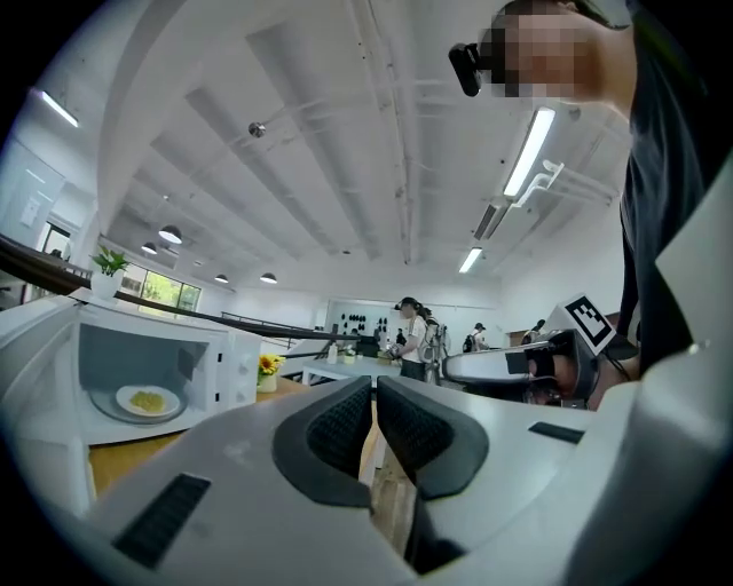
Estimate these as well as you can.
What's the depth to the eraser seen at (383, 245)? Eraser not visible
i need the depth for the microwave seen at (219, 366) 0.32 metres
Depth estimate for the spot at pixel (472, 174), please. 2.08 metres
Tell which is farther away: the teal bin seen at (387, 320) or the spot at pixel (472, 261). Teal bin not visible
